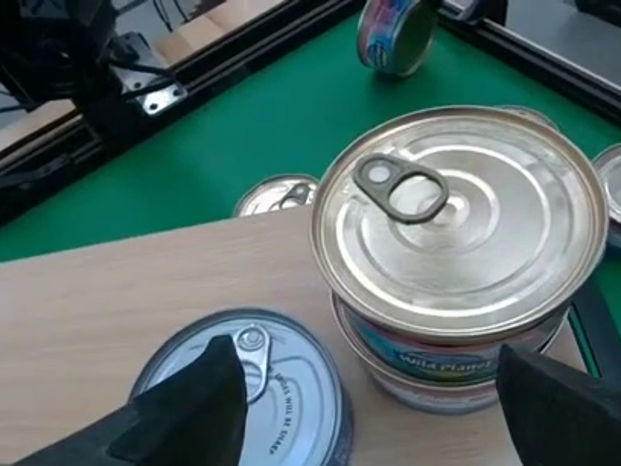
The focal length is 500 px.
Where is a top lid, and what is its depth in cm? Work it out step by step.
Pixel: (461, 274)
Edge pixels: (312, 223), (606, 223)
Size in the image = 606 − 312 = 294 px
Actual size ≈ 8.3 cm
Depth = focal length × actual size ÷ size in the image = 500 × 8.3 ÷ 294 = 14.1 cm
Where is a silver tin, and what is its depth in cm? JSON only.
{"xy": [285, 191], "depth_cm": 46.5}
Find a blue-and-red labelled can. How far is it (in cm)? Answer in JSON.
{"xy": [396, 23], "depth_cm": 48.1}
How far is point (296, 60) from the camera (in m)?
0.59
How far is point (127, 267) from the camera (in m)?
0.27
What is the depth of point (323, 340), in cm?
22.3
